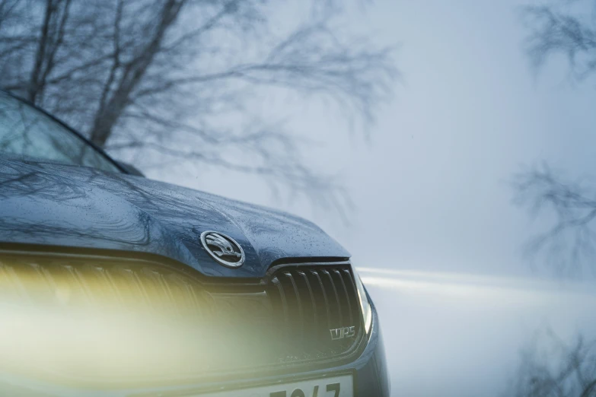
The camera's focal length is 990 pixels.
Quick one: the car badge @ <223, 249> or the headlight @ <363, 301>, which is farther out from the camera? headlight
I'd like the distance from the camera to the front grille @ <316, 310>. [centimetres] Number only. 196
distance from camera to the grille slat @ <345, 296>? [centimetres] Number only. 206
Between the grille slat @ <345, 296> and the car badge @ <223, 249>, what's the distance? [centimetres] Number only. 33
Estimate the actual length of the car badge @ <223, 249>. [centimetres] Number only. 10
